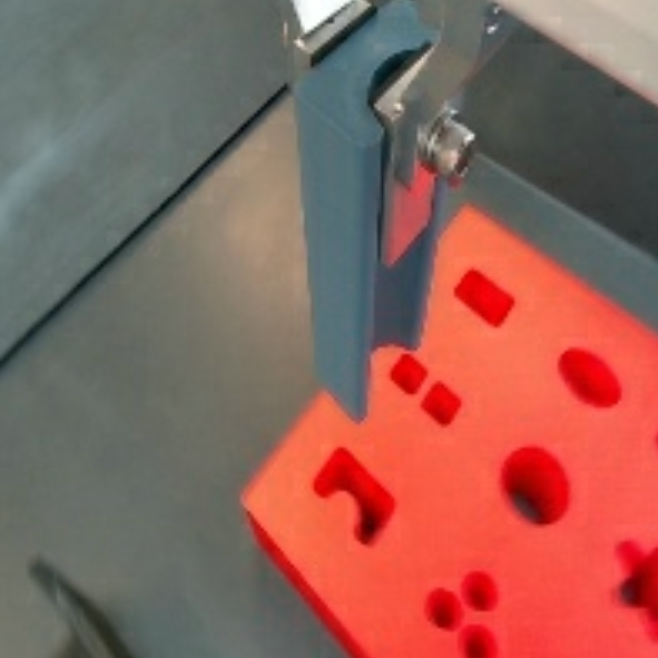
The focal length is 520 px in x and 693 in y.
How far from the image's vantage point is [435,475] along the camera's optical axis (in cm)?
29.6

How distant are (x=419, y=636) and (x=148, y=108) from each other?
389 mm

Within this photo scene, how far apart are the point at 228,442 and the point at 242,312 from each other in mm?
85

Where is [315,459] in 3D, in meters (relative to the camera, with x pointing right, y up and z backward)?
(-0.008, -0.056, -0.304)

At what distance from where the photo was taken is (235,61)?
1.658 feet

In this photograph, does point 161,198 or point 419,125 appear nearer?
point 419,125

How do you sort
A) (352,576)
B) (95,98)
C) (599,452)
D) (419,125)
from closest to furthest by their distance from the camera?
(419,125) < (352,576) < (599,452) < (95,98)

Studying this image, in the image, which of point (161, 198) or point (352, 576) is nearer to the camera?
point (352, 576)

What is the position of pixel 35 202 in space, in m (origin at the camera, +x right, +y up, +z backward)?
(-0.233, 0.076, -0.413)

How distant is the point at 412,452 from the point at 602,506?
10.5 cm

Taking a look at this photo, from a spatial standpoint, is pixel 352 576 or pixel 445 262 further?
pixel 445 262

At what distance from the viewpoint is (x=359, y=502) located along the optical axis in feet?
1.044

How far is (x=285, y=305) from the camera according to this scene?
1.361 feet

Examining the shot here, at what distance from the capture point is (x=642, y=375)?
12.43 inches

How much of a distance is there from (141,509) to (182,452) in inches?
1.46

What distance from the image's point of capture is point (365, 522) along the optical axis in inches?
12.54

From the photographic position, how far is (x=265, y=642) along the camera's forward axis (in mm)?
309

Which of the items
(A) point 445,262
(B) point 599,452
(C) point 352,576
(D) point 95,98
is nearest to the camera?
(C) point 352,576

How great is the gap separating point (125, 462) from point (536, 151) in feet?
1.244

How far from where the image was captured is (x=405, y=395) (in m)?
0.319

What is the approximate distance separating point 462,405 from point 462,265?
83 mm

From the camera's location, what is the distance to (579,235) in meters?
0.432

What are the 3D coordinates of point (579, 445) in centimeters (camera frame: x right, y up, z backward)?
(14.5, -5.1, -29.8)
